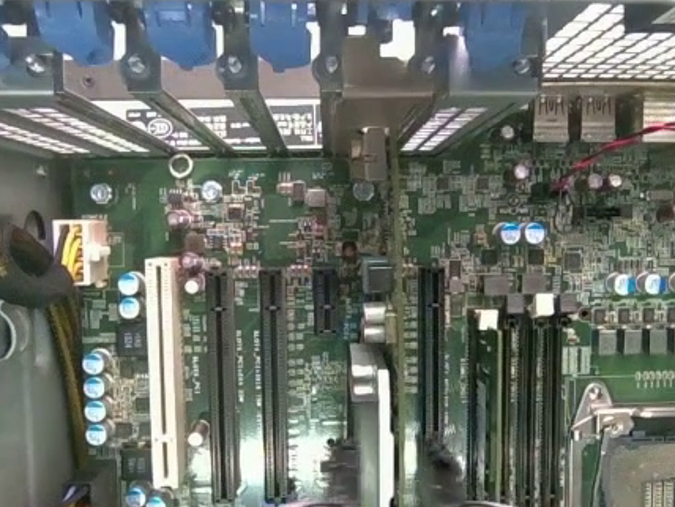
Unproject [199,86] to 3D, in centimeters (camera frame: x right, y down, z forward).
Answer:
(-3.0, -3.7, 13.8)

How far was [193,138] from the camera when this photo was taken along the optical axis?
0.202m

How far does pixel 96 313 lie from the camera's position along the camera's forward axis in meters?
0.240

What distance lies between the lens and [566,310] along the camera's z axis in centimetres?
22.5

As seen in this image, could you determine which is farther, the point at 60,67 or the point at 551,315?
the point at 551,315

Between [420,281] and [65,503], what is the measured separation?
14.9 centimetres

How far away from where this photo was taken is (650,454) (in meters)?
0.244

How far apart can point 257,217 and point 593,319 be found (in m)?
0.139

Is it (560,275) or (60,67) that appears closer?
(60,67)

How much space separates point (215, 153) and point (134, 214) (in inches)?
1.52

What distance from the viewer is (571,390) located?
245mm

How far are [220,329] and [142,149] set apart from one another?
2.83 inches

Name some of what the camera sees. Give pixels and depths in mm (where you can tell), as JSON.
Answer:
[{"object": "green motherboard", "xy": [284, 251], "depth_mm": 242}, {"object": "CPU socket", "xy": [661, 480], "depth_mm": 245}, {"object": "gpu", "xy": [372, 441]}]

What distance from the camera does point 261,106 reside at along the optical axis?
15.2 centimetres

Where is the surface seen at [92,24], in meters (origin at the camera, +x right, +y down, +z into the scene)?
(-0.046, -0.043, 0.118)

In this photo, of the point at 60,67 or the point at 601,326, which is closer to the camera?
the point at 60,67

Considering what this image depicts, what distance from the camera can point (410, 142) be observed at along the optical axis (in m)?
0.208

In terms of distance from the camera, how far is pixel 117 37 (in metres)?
0.127
